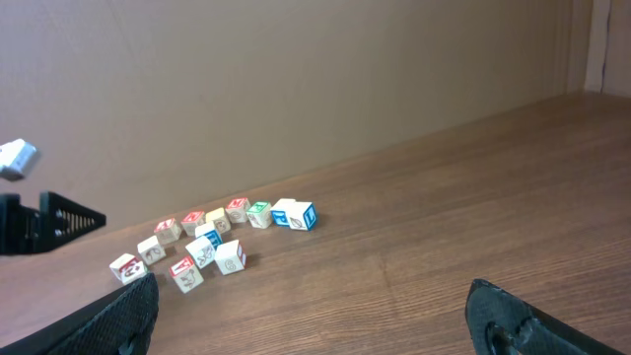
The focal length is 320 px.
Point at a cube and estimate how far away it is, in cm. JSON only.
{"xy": [231, 254], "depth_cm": 40.8}
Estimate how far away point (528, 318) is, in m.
0.07
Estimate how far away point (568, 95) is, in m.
0.60
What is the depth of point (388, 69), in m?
0.57
